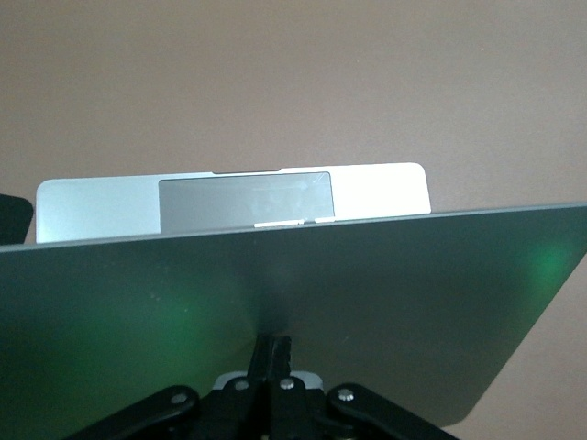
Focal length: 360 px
* **nearest pick (the spot at pixel (267, 60), the spot at pixel (101, 313)):** The spot at pixel (101, 313)
* **estimated depth of the spot at pixel (0, 126):** 265 millimetres
* **measured depth of the spot at pixel (150, 372):** 161 millimetres
